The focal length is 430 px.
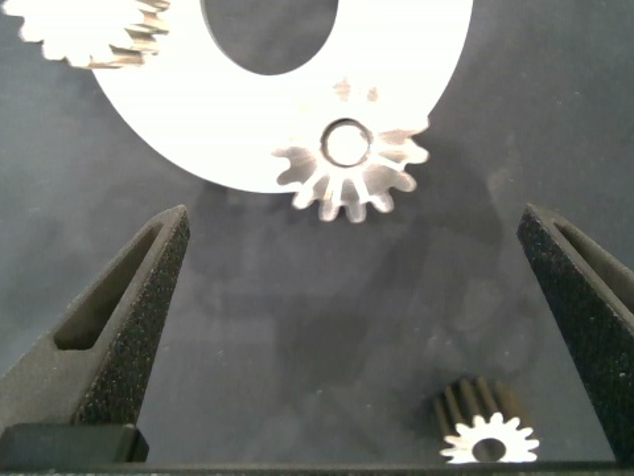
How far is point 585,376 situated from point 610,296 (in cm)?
2.0

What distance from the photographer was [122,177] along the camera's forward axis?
0.180 m

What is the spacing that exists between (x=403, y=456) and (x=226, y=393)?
0.323ft

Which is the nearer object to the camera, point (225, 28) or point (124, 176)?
point (225, 28)

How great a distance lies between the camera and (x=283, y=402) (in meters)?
0.216

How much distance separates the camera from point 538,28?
15.2cm

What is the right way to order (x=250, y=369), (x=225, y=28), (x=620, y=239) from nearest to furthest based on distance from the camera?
(x=225, y=28) → (x=620, y=239) → (x=250, y=369)

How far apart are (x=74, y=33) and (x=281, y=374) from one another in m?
0.163

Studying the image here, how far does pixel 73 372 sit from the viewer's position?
0.232 feet

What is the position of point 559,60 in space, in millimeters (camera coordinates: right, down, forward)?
(88, -65, 155)

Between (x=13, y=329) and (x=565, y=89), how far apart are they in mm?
268

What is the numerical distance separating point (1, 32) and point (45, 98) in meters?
0.027

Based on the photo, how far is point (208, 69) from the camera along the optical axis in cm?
15.9

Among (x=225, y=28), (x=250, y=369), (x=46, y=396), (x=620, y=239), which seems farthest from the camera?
(x=250, y=369)

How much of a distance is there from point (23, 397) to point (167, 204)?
124 millimetres

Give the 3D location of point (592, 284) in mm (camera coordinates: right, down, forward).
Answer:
(59, 10, 91)

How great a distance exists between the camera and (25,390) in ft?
0.223

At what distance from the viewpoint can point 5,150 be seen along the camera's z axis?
17.9 centimetres

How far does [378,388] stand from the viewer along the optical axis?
210 mm

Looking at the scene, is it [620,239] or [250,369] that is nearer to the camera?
[620,239]

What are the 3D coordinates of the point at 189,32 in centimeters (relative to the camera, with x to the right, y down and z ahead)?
(-4.6, -7.5, 15.5)

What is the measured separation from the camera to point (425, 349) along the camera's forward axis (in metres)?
0.201
